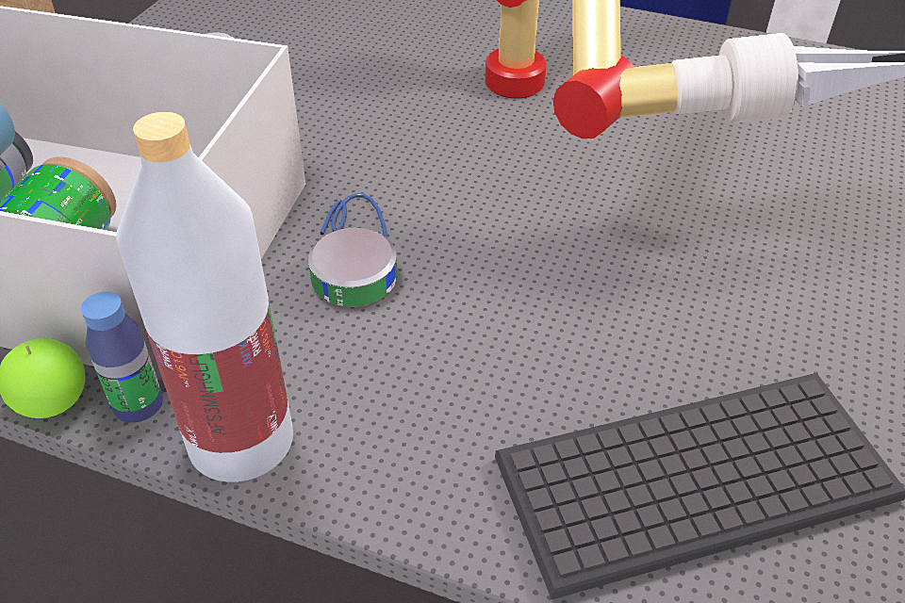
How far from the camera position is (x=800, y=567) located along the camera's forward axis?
2.227 ft

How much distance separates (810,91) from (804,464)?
1.095ft

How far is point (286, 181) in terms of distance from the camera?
945mm

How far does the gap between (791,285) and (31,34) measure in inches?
32.48

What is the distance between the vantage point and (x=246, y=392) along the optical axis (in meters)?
0.660

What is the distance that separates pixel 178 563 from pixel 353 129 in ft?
3.327

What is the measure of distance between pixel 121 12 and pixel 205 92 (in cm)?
257.9

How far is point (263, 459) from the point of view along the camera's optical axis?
0.721 meters

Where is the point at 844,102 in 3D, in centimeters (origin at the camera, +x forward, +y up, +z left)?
(113.4, 25.1, -49.3)

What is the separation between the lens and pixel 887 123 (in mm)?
1100

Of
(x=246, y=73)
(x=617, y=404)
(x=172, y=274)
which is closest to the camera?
(x=172, y=274)

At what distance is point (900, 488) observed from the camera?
28.07 inches

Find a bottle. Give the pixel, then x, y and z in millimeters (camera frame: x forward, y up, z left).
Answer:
[121,358], at (714, -45, 263)

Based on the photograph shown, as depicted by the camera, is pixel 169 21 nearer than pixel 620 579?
No

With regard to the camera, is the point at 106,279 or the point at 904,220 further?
the point at 904,220

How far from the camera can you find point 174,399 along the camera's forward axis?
26.38 inches

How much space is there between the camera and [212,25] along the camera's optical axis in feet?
4.119

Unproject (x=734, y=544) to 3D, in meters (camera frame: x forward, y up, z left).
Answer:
(0.683, -0.184, -0.214)
